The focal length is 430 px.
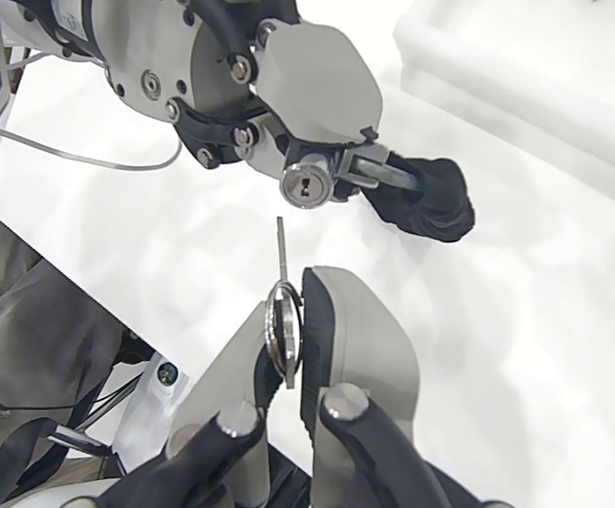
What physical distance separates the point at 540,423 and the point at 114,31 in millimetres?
417

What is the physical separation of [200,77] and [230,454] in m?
0.153

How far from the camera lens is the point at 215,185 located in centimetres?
49.6

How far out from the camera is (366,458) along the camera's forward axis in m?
0.076

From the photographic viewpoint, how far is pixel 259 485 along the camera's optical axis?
8.6 cm

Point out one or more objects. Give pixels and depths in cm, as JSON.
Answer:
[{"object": "white foam tray", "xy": [538, 112], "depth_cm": 35.8}]

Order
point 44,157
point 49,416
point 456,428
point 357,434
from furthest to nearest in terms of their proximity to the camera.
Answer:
1. point 49,416
2. point 44,157
3. point 456,428
4. point 357,434

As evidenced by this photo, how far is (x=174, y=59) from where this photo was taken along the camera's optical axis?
0.182m

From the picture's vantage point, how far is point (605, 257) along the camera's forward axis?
13.93 inches

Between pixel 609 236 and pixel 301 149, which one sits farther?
pixel 609 236

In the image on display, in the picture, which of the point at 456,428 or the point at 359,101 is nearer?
the point at 359,101

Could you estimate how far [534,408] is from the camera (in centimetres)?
36.6

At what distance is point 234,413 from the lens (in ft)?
0.274

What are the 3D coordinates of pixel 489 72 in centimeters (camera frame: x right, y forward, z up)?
(14.7, 36.1, 14.8)

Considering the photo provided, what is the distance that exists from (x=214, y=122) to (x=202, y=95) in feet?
0.037

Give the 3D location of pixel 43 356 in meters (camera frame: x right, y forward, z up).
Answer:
(-0.449, 0.706, -0.172)

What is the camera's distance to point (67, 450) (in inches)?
33.51

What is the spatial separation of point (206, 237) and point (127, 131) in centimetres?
17.5
